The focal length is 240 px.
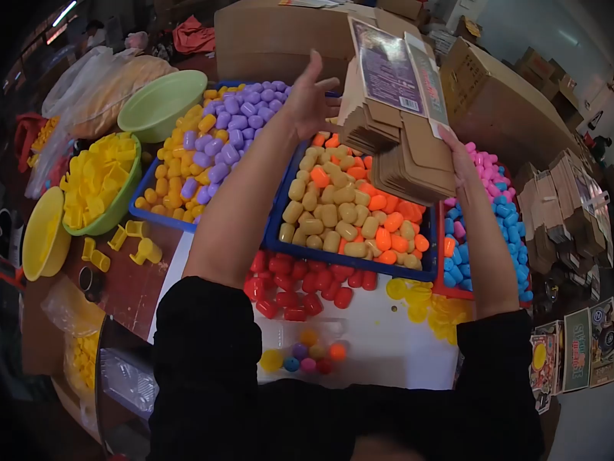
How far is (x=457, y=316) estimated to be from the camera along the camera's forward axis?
45.9cm

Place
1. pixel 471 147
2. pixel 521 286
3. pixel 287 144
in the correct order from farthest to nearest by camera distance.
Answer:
pixel 471 147 > pixel 521 286 > pixel 287 144

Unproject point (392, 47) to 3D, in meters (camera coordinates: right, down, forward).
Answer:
(0.132, -0.310, 0.289)

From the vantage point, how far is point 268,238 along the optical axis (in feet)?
1.528

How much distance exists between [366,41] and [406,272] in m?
0.442

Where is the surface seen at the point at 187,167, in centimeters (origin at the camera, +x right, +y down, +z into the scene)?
(-29.4, -15.0, 51.1)

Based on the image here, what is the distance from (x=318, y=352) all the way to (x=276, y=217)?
0.277 m

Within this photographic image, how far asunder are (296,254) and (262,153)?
0.822ft

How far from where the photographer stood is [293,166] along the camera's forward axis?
0.542m

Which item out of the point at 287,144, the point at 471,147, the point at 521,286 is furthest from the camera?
the point at 471,147

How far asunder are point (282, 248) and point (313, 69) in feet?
1.088

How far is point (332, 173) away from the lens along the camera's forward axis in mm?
532

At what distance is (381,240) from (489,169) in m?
0.498

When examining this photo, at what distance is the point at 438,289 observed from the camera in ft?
1.506

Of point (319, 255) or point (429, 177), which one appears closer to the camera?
point (429, 177)

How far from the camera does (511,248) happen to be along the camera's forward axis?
448mm

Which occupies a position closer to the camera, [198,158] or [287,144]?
[287,144]

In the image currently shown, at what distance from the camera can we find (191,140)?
484 millimetres

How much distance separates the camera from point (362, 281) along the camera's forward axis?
0.497m

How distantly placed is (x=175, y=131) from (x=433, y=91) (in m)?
0.616

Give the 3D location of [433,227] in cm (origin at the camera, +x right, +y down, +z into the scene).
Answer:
(29.2, -0.7, 49.3)

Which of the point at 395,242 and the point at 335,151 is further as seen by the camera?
the point at 335,151

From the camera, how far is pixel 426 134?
11.86 inches
